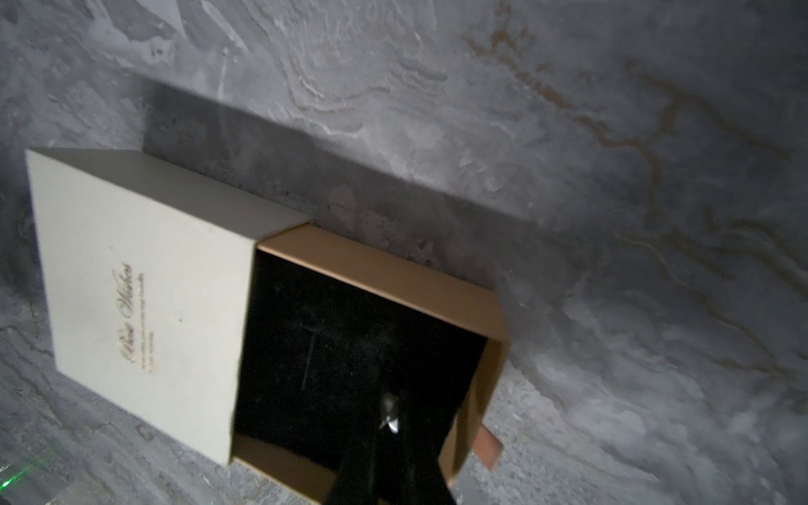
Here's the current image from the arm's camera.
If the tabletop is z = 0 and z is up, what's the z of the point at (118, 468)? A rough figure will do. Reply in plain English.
Relative to the tabletop, the height of the point at (118, 468) is 0 inches.
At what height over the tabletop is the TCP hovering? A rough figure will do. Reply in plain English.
To bring its tips level with the tabletop, the hand must descend 1 inch.
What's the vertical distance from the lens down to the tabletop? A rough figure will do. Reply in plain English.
The camera is 4 inches above the tabletop.
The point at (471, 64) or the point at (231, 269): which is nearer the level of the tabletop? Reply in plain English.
The one that's lower is the point at (471, 64).
